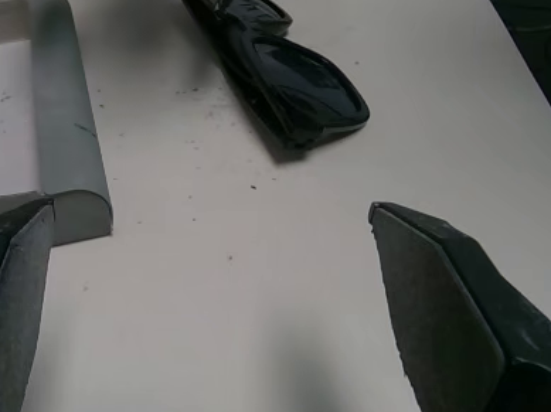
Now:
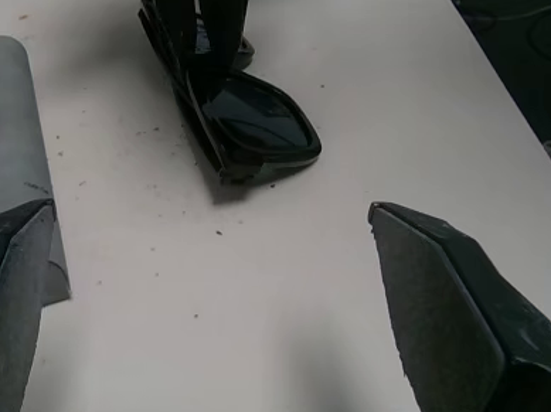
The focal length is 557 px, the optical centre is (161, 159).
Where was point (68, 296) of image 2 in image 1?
[109, 232]
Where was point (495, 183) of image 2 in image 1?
[516, 161]
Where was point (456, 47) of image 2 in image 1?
[487, 36]
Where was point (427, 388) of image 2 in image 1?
on the gripper
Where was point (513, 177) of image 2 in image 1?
[534, 157]
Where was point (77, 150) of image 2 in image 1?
[118, 103]
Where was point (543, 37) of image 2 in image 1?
out of view
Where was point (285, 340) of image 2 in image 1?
[313, 283]
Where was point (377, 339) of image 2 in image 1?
hidden
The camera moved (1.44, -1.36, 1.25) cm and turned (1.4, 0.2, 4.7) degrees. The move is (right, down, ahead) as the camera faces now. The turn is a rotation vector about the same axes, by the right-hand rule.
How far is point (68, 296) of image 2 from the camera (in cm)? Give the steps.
In image 1: (109, 232)
Lens distortion: small
Without the rotation = (109, 232) rotated by (-1.4, -0.2, -4.7) degrees = (114, 250)
Shift in x = 114 − 68 = 46 px
Pixels from centre = 114 − 161 = -47 px
Depth = (focal length × move right − pixels from centre × move ahead) / shift = (557 × 1.44 − (-47) × 1.25) / 46 = (802.08 − (-58.75)) / 46 = 860.83 / 46 = 18.7 cm
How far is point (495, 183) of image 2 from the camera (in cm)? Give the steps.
In image 1: (516, 161)
Lens distortion: small
Without the rotation = (516, 161) rotated by (-1.4, -0.2, -4.7) degrees = (513, 146)
Shift in y = 146 − 183 = -37 px
Pixels from centre = 146 − 159 = -13 px
Depth = (focal length × move down − pixels from centre × move ahead) / shift = (557 × (-1.36) − (-13) × 1.25) / (-37) = (-757.52 − (-16.25)) / (-37) = -741.27 / (-37) = 20.0 cm
